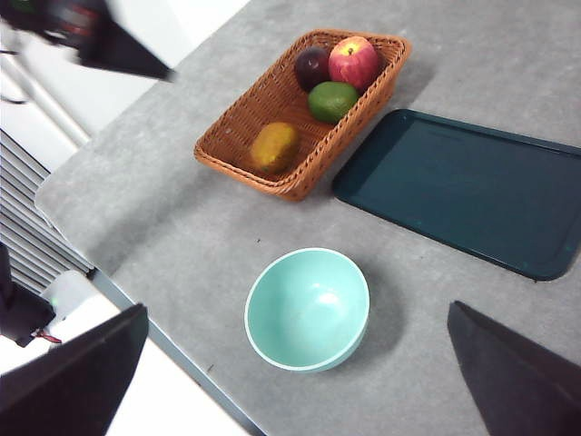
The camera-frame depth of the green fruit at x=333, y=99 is 53.2 centimetres.
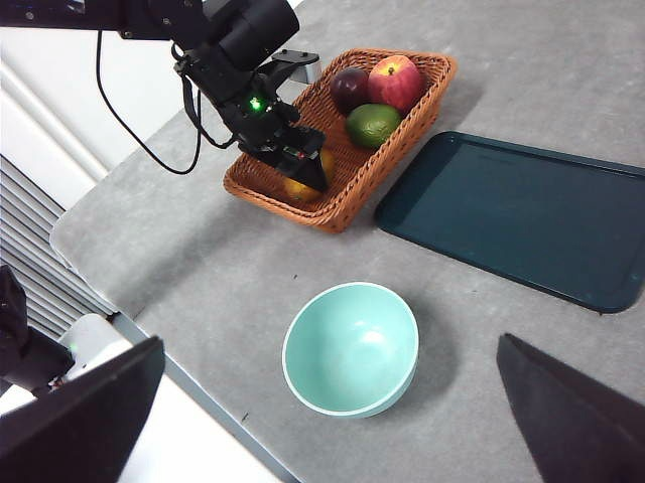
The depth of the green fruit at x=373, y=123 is 54.5 centimetres.
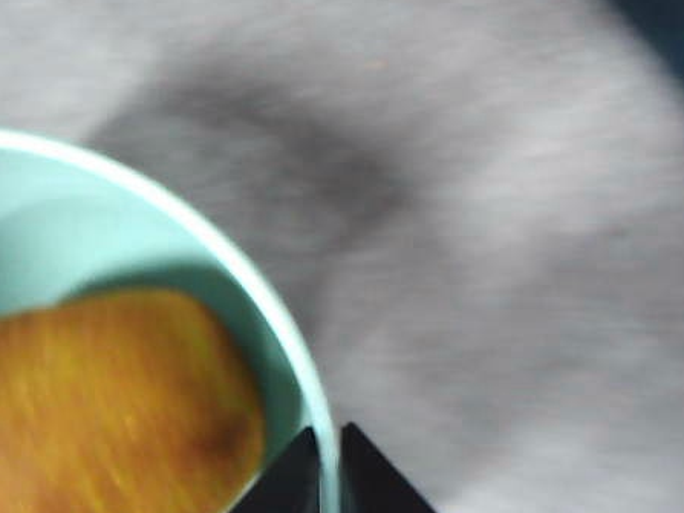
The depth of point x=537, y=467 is 15.7 centimetres.
